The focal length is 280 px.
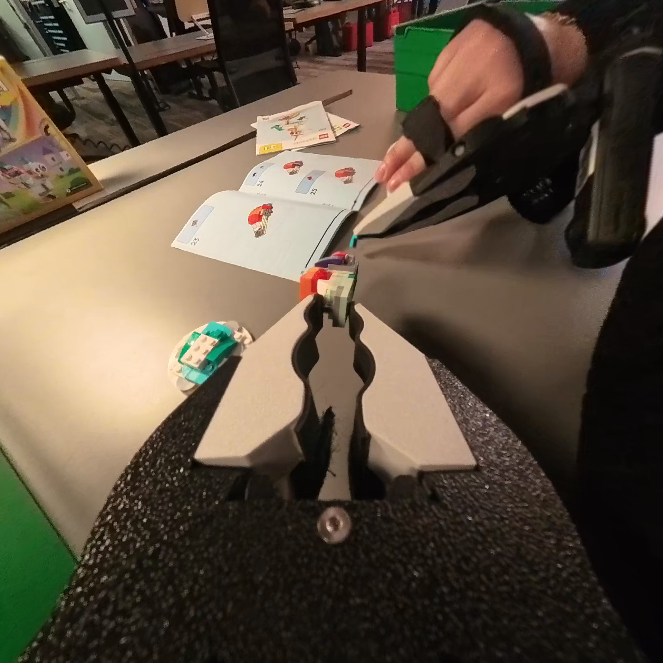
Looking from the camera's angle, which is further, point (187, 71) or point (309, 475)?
point (187, 71)

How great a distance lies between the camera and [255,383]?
3.33 inches

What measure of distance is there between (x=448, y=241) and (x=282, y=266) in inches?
6.33

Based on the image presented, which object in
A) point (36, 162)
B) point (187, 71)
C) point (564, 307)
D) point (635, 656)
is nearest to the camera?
point (635, 656)

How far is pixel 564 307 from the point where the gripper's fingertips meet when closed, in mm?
185

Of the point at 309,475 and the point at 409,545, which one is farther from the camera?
the point at 309,475

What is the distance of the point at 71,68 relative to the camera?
145.0 centimetres

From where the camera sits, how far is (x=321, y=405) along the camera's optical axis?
0.18m

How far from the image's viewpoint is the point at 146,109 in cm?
184.7

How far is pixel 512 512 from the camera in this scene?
0.181ft

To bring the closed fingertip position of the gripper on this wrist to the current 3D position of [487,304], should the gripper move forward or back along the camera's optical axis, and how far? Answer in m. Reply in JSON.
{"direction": "forward", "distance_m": 0.067}

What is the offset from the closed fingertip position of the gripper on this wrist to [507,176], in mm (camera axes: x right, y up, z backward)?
(128, 98, -51)

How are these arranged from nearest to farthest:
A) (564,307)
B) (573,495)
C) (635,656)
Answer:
(635,656)
(573,495)
(564,307)

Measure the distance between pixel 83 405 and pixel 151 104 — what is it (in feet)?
8.04

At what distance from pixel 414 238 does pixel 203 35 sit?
286.1 centimetres

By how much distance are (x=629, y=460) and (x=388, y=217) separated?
8.34 inches

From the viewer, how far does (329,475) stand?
0.16m

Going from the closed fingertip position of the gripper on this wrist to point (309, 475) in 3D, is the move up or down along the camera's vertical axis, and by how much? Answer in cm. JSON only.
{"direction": "down", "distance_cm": 9.7}

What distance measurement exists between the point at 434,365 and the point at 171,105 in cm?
492.7

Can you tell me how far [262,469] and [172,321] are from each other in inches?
8.54

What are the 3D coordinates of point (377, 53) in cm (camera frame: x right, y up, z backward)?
(68.4, 412.4, -412.9)

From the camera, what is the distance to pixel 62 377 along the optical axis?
215 mm

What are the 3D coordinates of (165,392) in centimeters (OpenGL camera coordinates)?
(-11.9, -4.3, -19.9)

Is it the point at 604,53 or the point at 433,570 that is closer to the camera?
the point at 433,570

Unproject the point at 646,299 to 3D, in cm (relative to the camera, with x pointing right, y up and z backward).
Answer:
(18.2, 1.9, -16.1)

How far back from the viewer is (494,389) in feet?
0.58

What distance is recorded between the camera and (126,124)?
6.369 ft
